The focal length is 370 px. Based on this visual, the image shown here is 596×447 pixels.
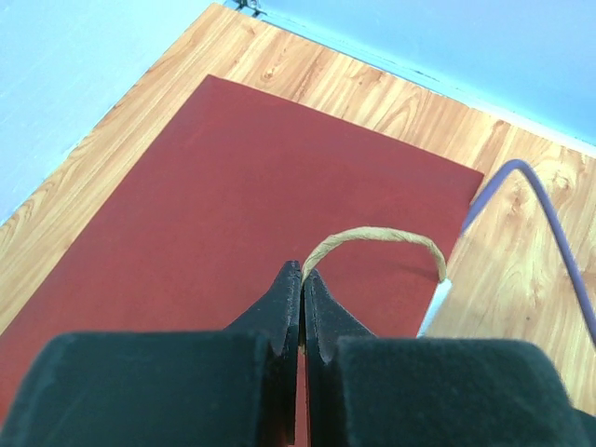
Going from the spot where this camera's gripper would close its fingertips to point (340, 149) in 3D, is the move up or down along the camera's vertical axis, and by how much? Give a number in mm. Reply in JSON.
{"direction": "up", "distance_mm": 82}

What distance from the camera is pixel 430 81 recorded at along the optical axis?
53.5cm

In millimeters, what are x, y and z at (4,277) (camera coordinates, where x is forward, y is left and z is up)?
(390, 326, -56)

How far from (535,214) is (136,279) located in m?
0.415

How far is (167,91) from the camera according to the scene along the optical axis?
0.483m

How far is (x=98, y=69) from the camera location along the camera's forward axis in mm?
432

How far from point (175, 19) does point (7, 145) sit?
0.272m

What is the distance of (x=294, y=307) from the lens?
0.323ft

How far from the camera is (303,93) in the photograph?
478 mm

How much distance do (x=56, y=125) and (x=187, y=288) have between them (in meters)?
0.302

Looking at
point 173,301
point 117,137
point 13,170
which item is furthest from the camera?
point 117,137

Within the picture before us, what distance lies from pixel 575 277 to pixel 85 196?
555 millimetres

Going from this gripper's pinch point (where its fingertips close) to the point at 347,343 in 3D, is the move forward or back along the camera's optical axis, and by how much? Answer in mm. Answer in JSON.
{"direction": "back", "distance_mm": 115}

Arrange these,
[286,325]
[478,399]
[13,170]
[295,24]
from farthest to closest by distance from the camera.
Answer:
[295,24] > [13,170] > [286,325] > [478,399]

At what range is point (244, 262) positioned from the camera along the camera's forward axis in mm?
269

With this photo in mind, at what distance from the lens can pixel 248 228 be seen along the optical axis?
0.921 feet

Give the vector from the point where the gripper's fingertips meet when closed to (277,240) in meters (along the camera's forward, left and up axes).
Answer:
(0.125, 0.019, 0.008)

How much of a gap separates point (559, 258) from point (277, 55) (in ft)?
1.410

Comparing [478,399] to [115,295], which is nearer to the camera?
[478,399]

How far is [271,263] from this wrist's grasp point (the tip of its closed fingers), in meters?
0.121

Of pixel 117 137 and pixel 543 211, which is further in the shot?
pixel 117 137

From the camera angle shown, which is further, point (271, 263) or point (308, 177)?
point (308, 177)

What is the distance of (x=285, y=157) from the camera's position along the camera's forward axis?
0.992ft

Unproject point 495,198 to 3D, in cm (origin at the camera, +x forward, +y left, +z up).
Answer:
(41.7, -22.2, 3.2)

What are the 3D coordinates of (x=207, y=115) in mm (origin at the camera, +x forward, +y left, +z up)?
(324, 86, 99)

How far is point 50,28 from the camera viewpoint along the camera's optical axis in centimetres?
36.5

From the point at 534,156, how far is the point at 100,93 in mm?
541
